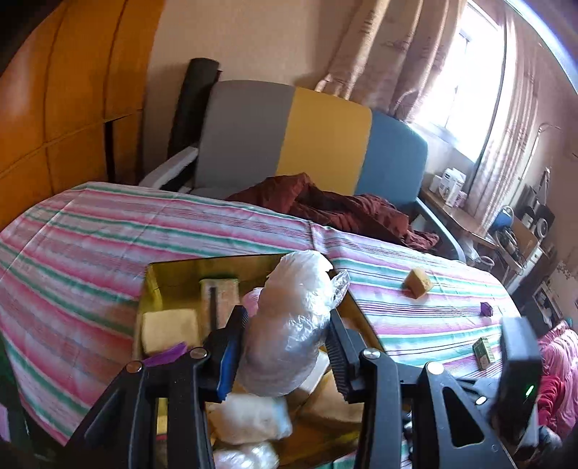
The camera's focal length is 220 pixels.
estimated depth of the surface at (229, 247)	40.2 cm
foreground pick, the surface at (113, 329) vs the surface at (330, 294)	the surface at (330, 294)
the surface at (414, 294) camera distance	41.4 cm
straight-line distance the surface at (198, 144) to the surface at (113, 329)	92.7 cm
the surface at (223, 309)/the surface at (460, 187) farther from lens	the surface at (460, 187)
